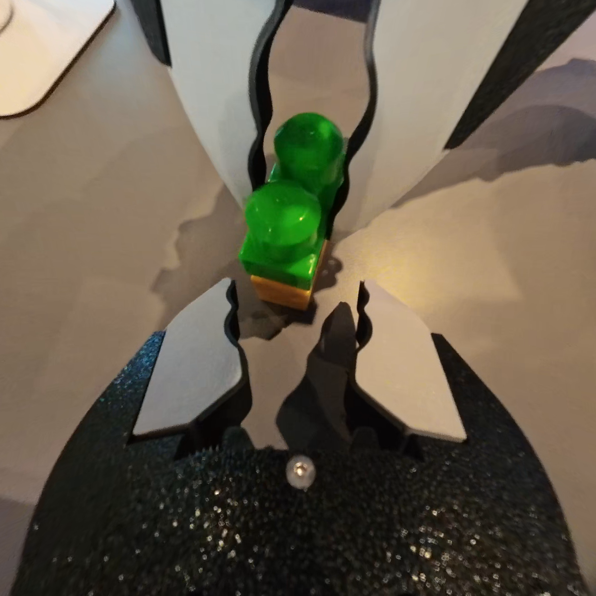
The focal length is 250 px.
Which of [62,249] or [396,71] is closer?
[396,71]

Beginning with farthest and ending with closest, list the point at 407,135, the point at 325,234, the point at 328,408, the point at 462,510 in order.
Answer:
the point at 328,408 > the point at 325,234 > the point at 407,135 > the point at 462,510

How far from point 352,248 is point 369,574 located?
0.158m

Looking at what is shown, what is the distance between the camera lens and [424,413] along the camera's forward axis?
65mm

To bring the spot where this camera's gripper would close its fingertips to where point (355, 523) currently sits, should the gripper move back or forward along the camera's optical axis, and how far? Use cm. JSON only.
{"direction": "back", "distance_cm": 10.1}

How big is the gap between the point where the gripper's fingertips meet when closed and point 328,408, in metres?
0.075

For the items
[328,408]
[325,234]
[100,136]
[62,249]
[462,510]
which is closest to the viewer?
[462,510]

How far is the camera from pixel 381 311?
0.334ft

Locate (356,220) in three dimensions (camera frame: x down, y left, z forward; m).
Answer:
(-0.029, -0.022, 0.094)

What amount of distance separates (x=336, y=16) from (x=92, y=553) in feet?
1.214

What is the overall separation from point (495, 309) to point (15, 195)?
34.4cm

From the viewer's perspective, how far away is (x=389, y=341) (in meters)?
0.087

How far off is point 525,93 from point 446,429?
0.299 meters

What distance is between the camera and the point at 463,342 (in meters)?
0.157

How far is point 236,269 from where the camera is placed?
0.168 m

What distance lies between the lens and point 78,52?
0.218m

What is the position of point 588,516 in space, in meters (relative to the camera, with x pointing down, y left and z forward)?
(0.116, -0.154, 0.133)

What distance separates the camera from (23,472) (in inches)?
5.33

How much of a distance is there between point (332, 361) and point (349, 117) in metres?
0.194

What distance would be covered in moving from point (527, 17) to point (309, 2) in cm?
30.4

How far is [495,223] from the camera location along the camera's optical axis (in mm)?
179

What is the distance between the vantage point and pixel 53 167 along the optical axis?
0.188m

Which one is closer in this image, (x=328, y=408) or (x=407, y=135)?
(x=407, y=135)

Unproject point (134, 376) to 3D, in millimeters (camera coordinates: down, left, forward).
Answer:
(23, 48, 73)

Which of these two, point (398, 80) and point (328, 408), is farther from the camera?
point (328, 408)

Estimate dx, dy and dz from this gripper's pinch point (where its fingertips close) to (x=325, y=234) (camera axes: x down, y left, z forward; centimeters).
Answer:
(-2.0, -1.2, -3.2)

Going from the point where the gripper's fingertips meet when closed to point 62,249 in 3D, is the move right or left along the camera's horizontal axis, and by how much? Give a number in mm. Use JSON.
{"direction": "left", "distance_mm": 161}
